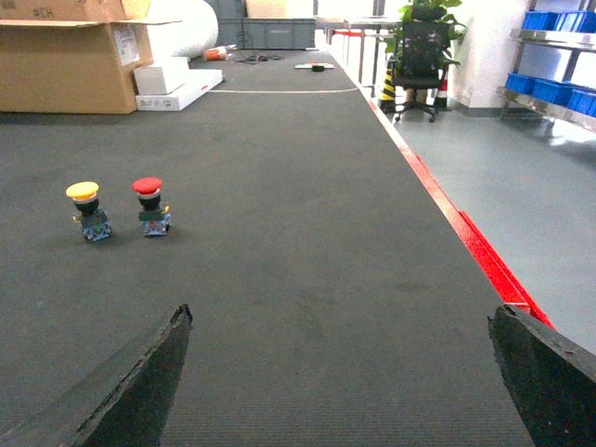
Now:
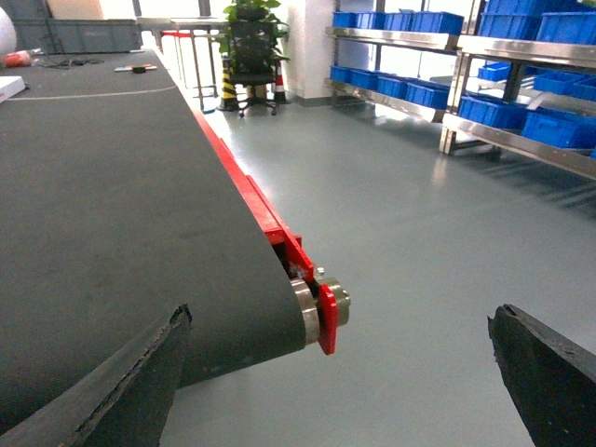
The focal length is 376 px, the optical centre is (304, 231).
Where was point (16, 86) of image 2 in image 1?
[216, 78]
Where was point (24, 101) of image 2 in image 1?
[222, 94]
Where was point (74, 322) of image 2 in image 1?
[288, 386]
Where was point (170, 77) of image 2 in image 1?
[349, 78]
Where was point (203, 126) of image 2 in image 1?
[394, 138]
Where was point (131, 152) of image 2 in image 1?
[322, 160]
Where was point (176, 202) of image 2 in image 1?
[381, 234]
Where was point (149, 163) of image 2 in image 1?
[342, 176]
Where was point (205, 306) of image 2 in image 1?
[448, 412]
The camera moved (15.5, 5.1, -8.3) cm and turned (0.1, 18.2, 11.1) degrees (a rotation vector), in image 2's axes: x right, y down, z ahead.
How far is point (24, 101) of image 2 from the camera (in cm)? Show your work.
In image 1: (222, 94)
Lens distortion: small
Corrected for the turn = (222, 94) rotated by (-0.1, -18.2, -11.1) degrees = (53, 108)
Disparity in x = 53 - 24 = 29 px
Pixels from centre = 53 - 304 = -251 px
Depth = (focal length * move right - pixels from centre * move ahead) / disparity = (376 * 15.5 - (-251) * (-8.3)) / 29 = (5828 - 2083.3) / 29 = 3744.7 / 29 = 129.1 cm
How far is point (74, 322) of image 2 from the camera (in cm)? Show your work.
In image 1: (288, 386)
Lens distortion: small
Corrected for the turn = (288, 386) rotated by (-0.1, -18.2, -11.1) degrees = (196, 407)
Disparity in x = 196 - 74 = 122 px
Pixels from centre = 196 - 304 = -108 px
Depth = (focal length * move right - pixels from centre * move ahead) / disparity = (376 * 15.5 - (-108) * (-8.3)) / 122 = (5828 - 896.4) / 122 = 4931.6 / 122 = 40.4 cm
